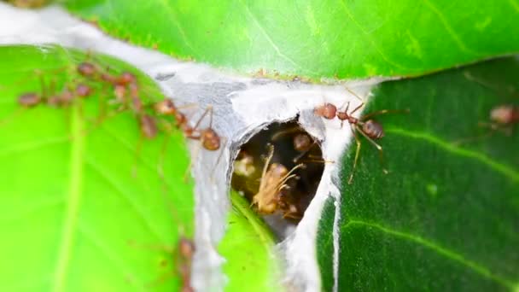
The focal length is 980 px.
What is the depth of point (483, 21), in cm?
9.8
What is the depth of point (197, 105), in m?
0.102
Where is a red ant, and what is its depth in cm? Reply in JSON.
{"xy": [358, 126], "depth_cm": 10.4}
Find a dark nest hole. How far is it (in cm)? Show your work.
Position in the image: (279, 173)
Edges: (277, 236), (284, 122)
Size in the image = sqrt((284 - 277)^2 + (236 - 122)^2) = 114 px
Actual size: about 1.3 cm
Depth = focal length * actual size / size in the image = 980 * 1.3 / 114 = 11.2 cm
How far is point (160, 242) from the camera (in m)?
0.087
